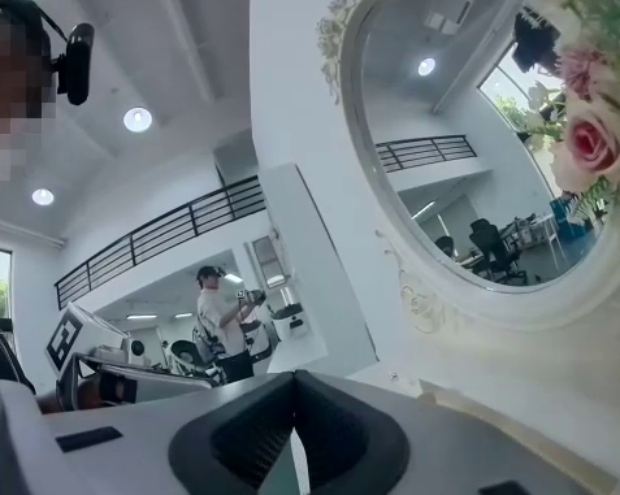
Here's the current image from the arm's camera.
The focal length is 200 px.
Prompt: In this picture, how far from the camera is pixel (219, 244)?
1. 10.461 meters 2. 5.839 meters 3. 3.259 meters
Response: 3

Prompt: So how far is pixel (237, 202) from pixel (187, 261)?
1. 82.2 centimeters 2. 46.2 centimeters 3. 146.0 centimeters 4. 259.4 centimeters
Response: 3

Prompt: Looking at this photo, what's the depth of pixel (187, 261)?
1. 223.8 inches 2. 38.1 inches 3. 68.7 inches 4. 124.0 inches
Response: 4

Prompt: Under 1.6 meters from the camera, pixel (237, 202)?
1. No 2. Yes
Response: 1

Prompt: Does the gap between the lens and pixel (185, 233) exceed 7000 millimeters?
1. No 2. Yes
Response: 1

